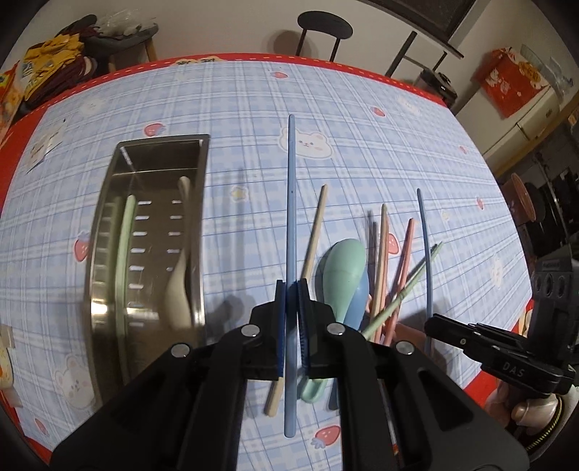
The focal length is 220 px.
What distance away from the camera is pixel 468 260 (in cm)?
25.5

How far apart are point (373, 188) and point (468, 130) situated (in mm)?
1850

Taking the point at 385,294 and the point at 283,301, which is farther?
the point at 385,294

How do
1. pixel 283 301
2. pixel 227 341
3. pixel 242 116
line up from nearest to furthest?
1. pixel 227 341
2. pixel 283 301
3. pixel 242 116

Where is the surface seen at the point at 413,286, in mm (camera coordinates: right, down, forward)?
(137, 60, 214)

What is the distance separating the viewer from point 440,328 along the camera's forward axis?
14.4cm

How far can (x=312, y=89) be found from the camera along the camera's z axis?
0.310 m

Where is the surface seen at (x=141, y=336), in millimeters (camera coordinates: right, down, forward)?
(-121, 85, 138)

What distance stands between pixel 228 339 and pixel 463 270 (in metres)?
0.319

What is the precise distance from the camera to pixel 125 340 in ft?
0.431

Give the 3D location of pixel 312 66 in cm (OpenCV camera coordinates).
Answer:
(4.5, -32.9, 35.2)

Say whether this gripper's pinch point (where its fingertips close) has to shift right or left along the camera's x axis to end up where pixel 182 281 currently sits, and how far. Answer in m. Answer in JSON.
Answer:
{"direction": "left", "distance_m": 0.074}

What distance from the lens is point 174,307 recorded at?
0.131 metres

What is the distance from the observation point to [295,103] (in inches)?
11.19

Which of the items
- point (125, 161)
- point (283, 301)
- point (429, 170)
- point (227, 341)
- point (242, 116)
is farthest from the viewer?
point (429, 170)

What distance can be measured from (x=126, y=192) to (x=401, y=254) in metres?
0.298

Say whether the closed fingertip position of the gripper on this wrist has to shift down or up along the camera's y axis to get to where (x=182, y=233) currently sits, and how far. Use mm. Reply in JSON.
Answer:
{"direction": "up", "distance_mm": 34}

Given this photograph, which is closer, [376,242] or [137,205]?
[137,205]

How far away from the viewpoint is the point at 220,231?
190 mm

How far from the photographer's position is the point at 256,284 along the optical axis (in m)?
0.180

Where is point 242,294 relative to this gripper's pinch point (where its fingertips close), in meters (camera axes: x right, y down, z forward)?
(-0.038, 0.016, 0.044)

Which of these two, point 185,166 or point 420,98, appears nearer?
point 185,166

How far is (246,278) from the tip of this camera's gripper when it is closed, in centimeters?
6.1

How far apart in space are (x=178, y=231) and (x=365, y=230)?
18.4 cm

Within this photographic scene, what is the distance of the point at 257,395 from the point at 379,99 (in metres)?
0.491

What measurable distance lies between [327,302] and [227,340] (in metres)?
0.120

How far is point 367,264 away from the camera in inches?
8.32
